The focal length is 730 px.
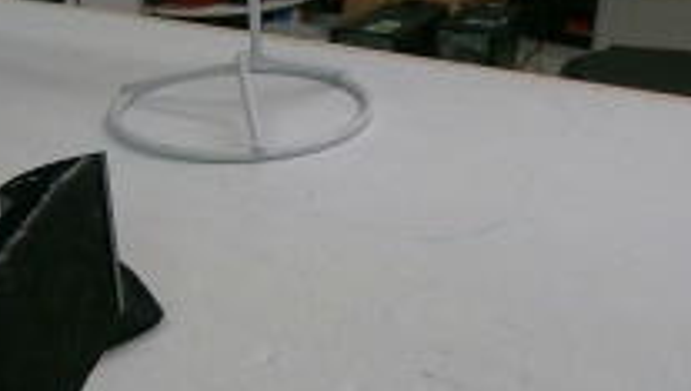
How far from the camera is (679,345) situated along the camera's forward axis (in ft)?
0.70

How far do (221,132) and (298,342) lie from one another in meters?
0.17

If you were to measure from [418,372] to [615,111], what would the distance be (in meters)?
0.23

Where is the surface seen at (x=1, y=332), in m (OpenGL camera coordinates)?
(-0.033, -0.013, -0.069)

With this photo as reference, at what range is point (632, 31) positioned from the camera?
1.77m

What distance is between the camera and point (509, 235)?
0.881 feet

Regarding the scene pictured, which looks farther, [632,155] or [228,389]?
[632,155]

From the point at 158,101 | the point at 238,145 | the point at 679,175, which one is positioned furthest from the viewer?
the point at 158,101

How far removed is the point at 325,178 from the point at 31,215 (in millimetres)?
235

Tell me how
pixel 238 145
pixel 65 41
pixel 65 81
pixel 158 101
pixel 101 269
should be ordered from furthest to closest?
pixel 65 41 > pixel 65 81 > pixel 158 101 > pixel 238 145 > pixel 101 269

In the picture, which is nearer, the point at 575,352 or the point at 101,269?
the point at 101,269

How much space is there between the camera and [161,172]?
0.32 meters

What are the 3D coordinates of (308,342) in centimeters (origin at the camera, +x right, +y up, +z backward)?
(-1.1, -4.3, -21.3)

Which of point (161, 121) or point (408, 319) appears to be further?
point (161, 121)

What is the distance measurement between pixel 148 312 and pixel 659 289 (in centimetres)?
16.1

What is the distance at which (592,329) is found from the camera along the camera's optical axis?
219 mm

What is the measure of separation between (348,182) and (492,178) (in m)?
0.06

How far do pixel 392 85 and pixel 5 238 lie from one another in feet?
1.19

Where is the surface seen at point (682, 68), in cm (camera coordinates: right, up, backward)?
(54.4, 20.6, -116.8)

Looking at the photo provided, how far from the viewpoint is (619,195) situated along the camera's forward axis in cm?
29.6

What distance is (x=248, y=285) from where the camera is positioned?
239 millimetres

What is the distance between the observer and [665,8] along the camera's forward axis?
1724mm

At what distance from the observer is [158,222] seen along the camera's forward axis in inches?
10.87
